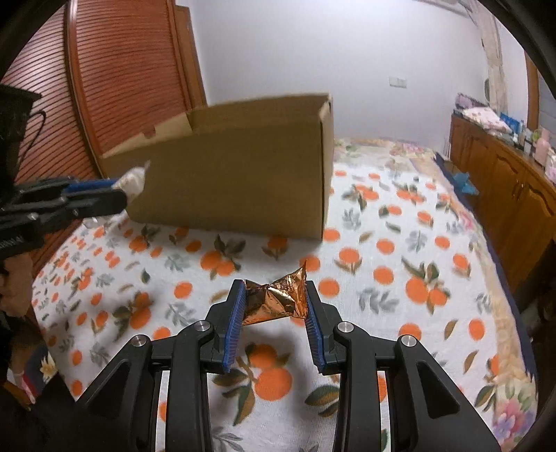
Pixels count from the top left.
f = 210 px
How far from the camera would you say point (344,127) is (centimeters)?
182.4 cm
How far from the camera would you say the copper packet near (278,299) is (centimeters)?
11.6 cm
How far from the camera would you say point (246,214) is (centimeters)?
21.8 cm
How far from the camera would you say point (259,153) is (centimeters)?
16.7 cm
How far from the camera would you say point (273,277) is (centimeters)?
19.1 cm
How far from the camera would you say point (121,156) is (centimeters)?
20.8 cm
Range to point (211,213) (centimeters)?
23.2 cm
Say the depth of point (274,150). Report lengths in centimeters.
16.1 cm
